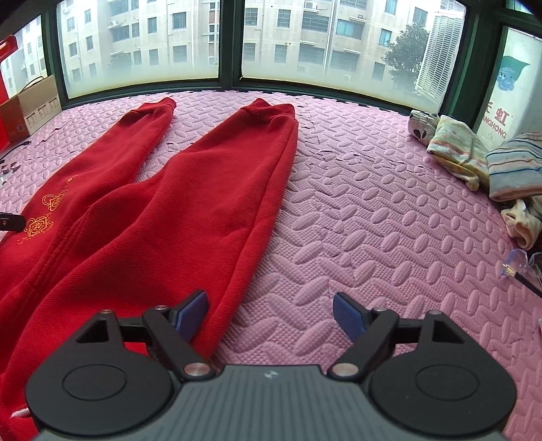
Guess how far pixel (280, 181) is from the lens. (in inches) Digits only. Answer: 9.2
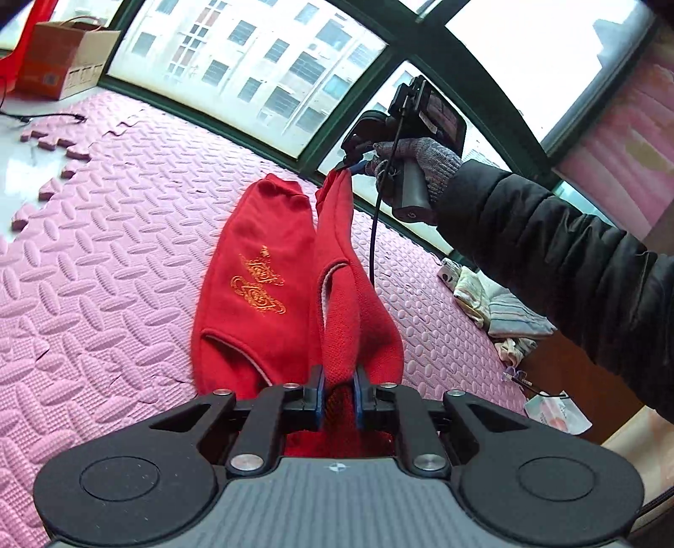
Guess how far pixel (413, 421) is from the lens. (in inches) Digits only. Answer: 3.2
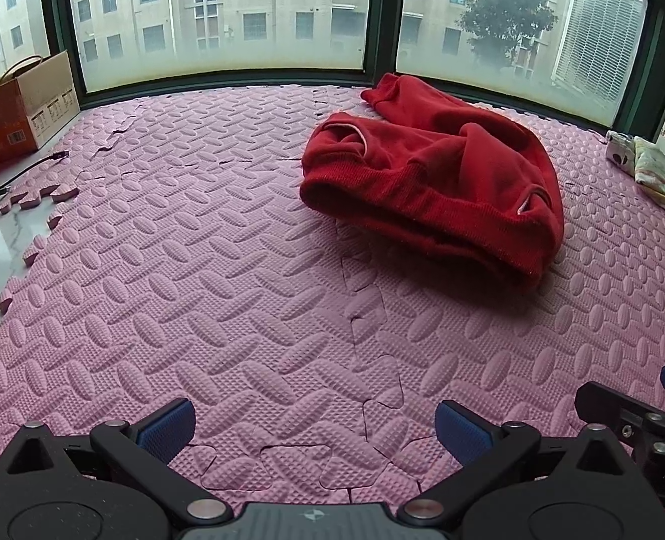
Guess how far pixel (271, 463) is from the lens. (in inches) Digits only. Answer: 6.1
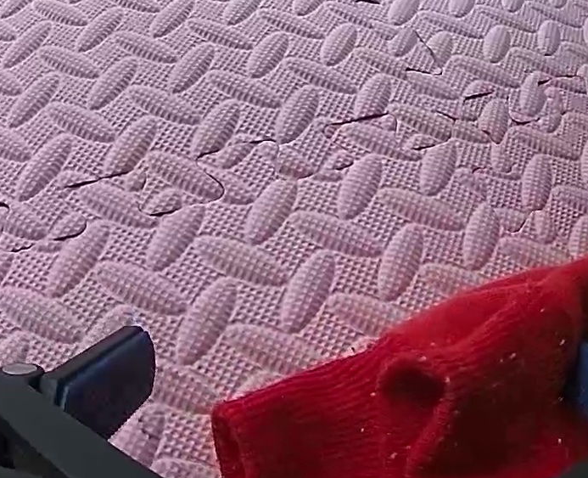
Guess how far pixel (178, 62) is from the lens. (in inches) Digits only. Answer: 10.8
